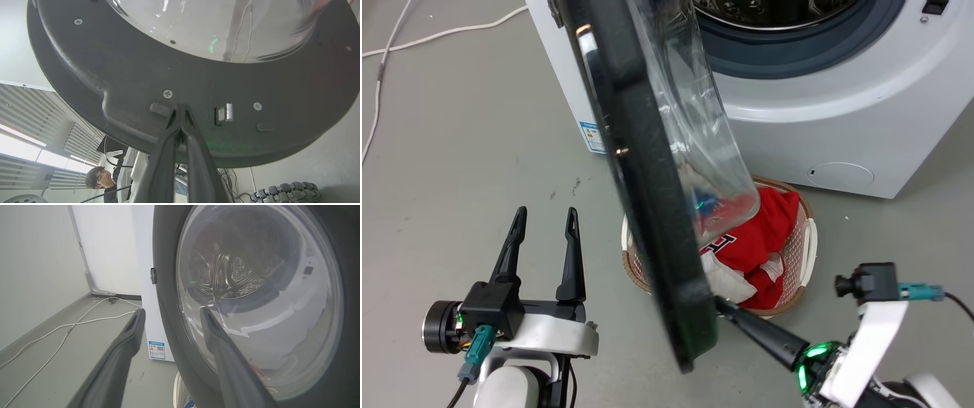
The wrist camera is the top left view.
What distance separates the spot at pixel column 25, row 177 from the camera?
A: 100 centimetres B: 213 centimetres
B: 213 centimetres
